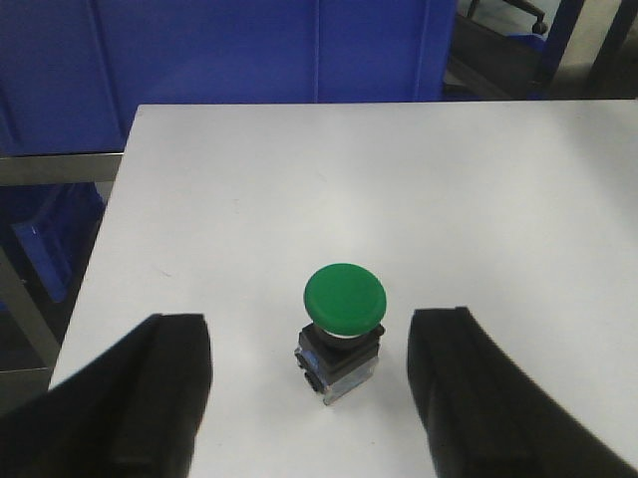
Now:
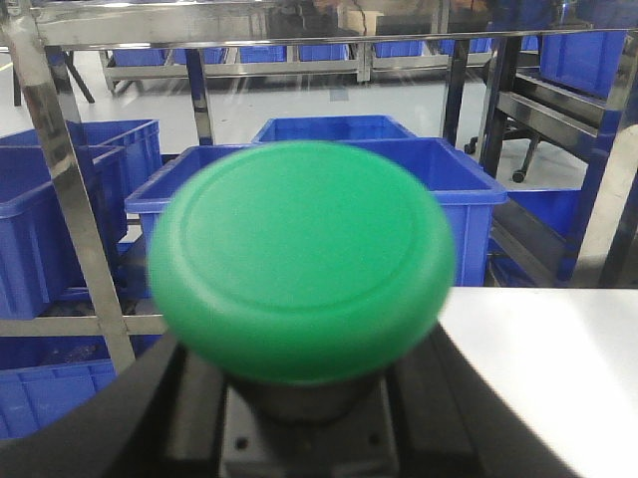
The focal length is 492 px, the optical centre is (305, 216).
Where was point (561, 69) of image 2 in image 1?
out of view
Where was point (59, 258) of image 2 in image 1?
out of view
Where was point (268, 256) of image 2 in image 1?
moved
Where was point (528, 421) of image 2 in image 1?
[501, 258]
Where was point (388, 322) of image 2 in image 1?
moved
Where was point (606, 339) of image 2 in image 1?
[590, 157]
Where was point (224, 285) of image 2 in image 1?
moved
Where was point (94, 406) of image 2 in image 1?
on the gripper
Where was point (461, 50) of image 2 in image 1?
out of view
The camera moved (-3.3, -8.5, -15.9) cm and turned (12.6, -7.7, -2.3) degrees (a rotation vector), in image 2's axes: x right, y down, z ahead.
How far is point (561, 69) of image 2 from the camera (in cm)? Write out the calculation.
Match in image 1: out of view, so can't triangulate
Depth: about 118.8 cm
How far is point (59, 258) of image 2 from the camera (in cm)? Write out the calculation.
Match in image 1: out of view, so can't triangulate
Depth: about 71.2 cm
